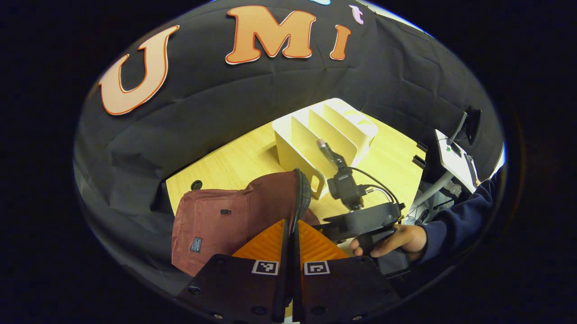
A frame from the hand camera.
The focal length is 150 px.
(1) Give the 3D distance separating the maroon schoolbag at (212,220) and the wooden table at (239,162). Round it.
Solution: 31 centimeters.
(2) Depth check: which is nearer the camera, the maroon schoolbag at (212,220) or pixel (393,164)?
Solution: The maroon schoolbag at (212,220).
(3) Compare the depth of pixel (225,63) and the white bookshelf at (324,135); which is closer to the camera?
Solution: Pixel (225,63).
